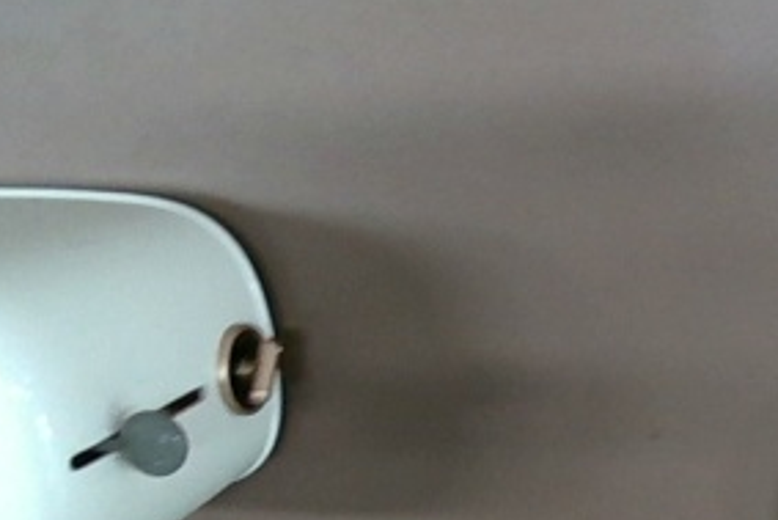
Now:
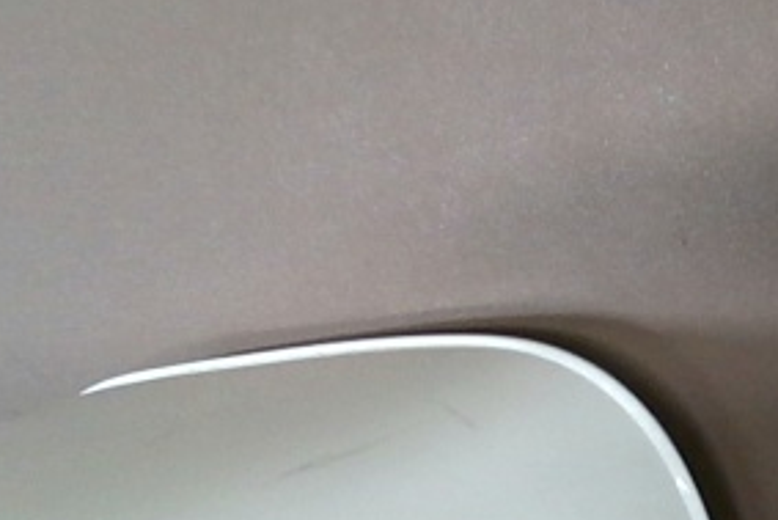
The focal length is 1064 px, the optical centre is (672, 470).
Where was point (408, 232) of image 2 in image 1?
[100, 136]
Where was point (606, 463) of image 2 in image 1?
[214, 264]
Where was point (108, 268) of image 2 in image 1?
out of view
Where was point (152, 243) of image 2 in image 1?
out of view
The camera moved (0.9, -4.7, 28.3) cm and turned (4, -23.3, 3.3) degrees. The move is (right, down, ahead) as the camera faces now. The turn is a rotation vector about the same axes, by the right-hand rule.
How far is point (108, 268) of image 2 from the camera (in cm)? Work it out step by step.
Same point in image 1: out of view, so can't triangulate
Estimated depth ≈ 31.1 cm
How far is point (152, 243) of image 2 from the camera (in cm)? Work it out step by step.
Same point in image 1: out of view, so can't triangulate
Estimated depth ≈ 29.6 cm
